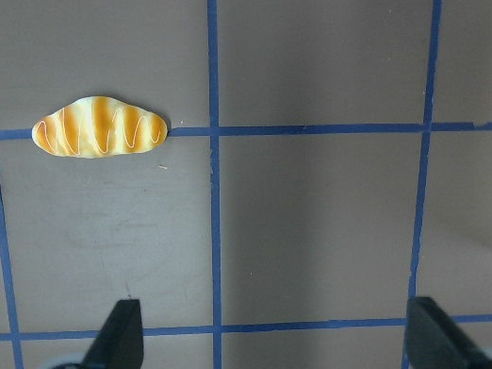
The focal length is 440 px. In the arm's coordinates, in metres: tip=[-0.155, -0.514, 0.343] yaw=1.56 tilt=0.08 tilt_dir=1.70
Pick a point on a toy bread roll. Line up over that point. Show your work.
Toy bread roll: at (97, 126)
Where the gripper would land: (235, 177)
Error right in the image: about -0.139 m
Error up in the image: about 0.059 m
Image right, in the arm's axes = (cos(yaw), sin(yaw)) = (cos(1.56), sin(1.56)) = (0.011, 1.000)
Image up, in the arm's axes = (-sin(yaw), cos(yaw)) = (-1.000, 0.011)
Move = error right * image right + error up * image up = -0.139 * (0.011, 1.000) + 0.059 * (-1.000, 0.011) = (-0.061, -0.138) m
Goal = tip + move = (-0.155, -0.514) + (-0.061, -0.138) = (-0.216, -0.652) m
Distance to move = sqrt((-0.061)^2 + (-0.138)^2) = 0.151 m
Already lined up (within 0.02 m)? 0.151 >= 0.02, so no
